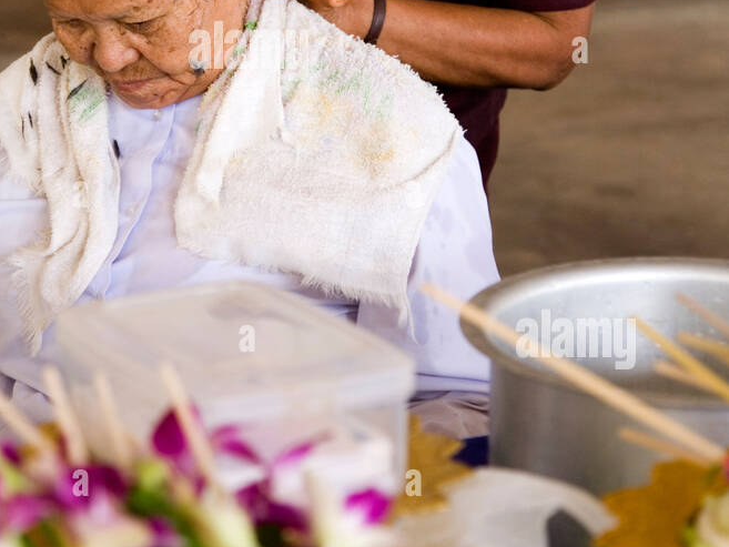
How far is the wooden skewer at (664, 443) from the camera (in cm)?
109.4
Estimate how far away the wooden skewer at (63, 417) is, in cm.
99.3
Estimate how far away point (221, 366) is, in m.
1.071
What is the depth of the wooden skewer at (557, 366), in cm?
106.4
